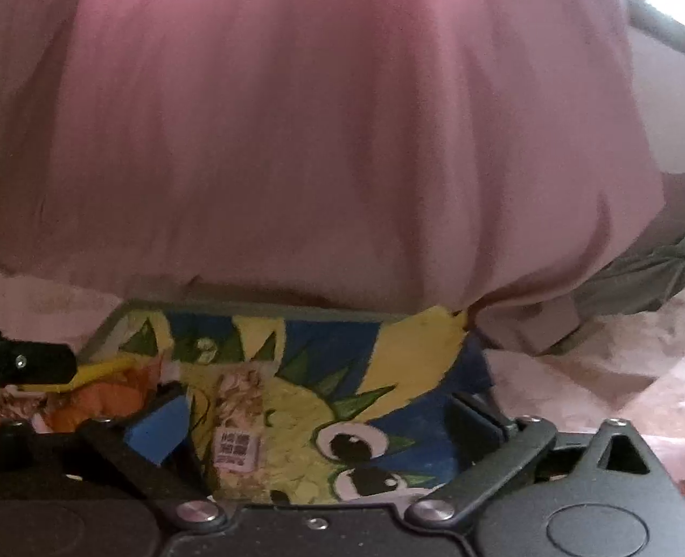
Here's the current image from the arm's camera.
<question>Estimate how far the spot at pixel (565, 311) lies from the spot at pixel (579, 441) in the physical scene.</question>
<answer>Roughly 47.2 cm</answer>
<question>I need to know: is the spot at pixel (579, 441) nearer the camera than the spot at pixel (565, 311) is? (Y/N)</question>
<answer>Y</answer>
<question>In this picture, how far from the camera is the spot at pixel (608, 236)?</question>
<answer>Roughly 39.5 cm</answer>
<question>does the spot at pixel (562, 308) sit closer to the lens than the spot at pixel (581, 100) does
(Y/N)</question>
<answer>N</answer>
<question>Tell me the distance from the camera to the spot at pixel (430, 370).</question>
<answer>Roughly 37.2 cm</answer>
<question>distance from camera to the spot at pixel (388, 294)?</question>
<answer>Roughly 48.1 cm</answer>
